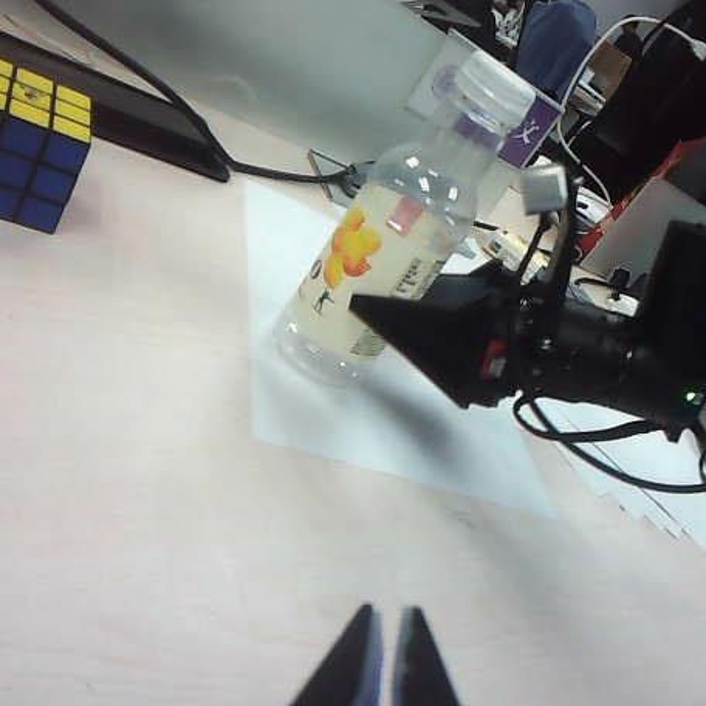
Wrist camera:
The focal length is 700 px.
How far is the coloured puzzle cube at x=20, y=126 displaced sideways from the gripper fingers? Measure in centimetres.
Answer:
For the coloured puzzle cube at x=20, y=126: 20.2 centimetres to the left.
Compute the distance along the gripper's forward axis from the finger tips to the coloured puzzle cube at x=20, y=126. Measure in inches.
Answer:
10.9 inches from the fingertips.
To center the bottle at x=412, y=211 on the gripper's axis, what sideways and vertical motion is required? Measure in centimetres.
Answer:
The alignment correction needed for the bottle at x=412, y=211 in the gripper frame is 1.8 centimetres to the left and 4.1 centimetres down.
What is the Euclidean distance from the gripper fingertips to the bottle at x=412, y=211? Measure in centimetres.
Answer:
Estimated at 29.1 centimetres.
